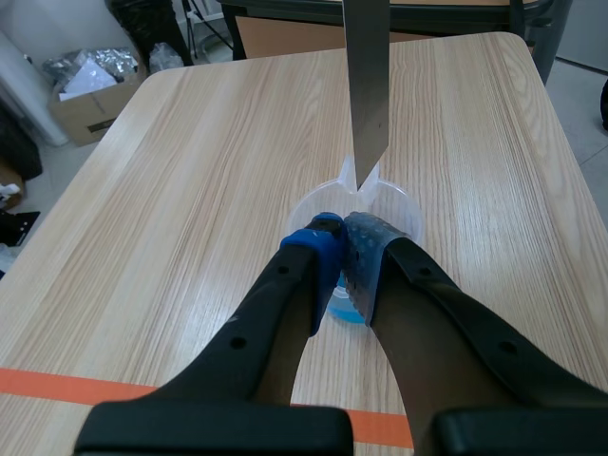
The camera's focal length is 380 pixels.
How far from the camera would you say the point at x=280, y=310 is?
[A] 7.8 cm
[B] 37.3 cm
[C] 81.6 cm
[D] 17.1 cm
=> A
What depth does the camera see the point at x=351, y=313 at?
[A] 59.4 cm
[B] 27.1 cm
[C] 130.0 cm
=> B
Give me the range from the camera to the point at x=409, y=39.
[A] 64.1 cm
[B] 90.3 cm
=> A
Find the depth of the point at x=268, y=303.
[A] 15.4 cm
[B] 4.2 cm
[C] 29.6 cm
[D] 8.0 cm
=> D
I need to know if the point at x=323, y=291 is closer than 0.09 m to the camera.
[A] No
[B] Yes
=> A
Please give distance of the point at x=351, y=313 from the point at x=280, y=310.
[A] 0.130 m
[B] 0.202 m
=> B
